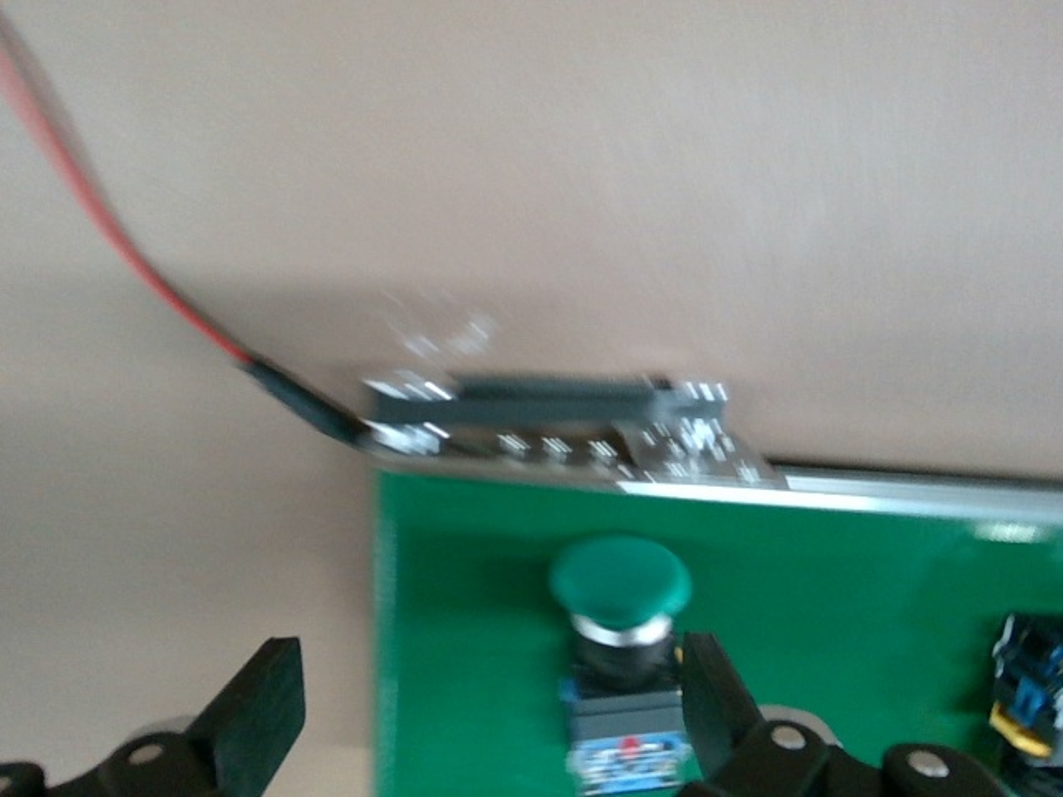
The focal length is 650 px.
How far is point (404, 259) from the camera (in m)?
0.25
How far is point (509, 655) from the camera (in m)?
0.22
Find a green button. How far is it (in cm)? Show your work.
Position in the image: (618, 580)
Endpoints: (550, 582), (690, 582)
Size in pixels = 690 - 550 = 140 px
Real size ≈ 4.6 cm
Distance from the camera = focal length · real size / size in pixels = 650 · 4.6 / 140 = 21.4 cm
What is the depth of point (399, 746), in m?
0.23
